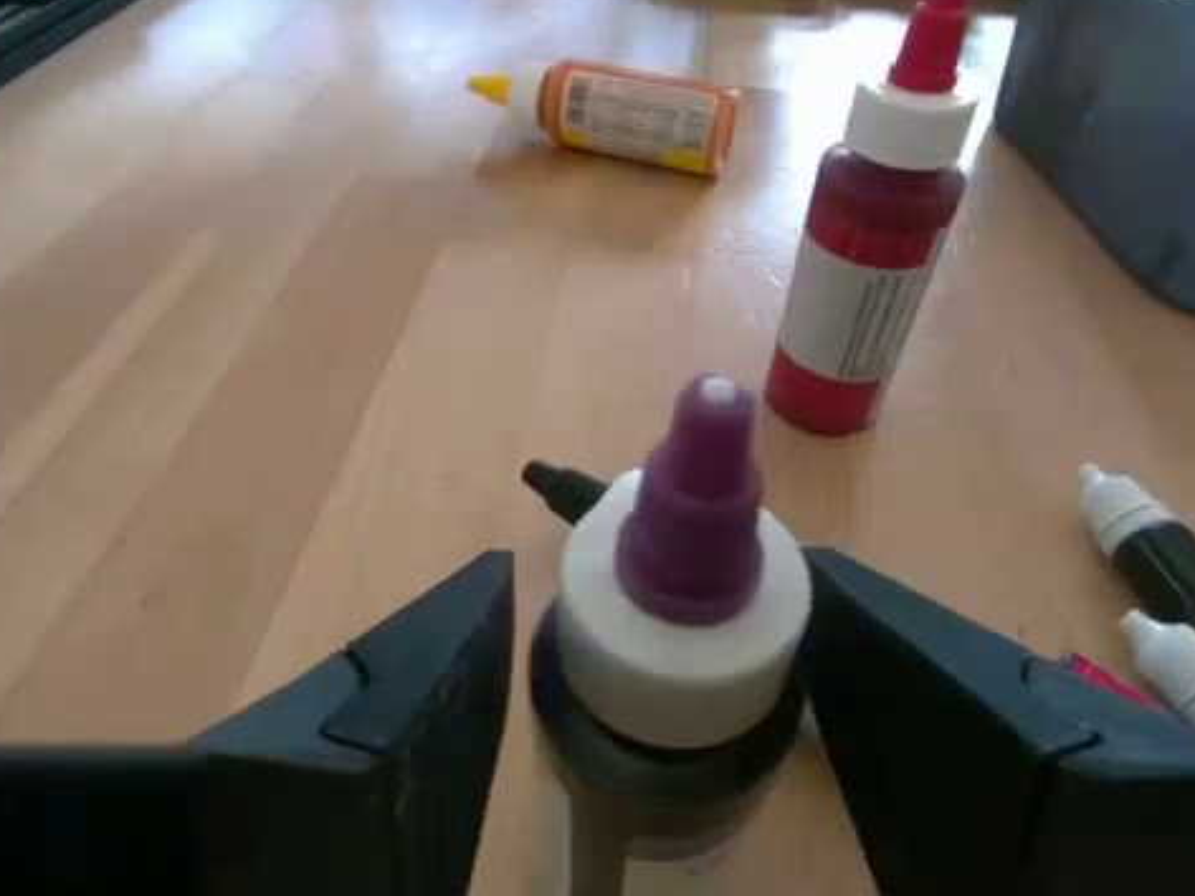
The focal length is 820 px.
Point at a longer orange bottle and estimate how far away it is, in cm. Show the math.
Location: (626, 112)
Edges: (469, 82), (732, 135)
Apparent size = sqrt((732 - 469)**2 + (135 - 82)**2) = 268 px
Actual size ~ 12.1 cm
Distance = focal length * actual size / apparent size = 820 * 12.1 / 268 = 37.0 cm
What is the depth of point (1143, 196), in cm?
30.5
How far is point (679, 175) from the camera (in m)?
0.35
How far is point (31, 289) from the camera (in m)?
0.28
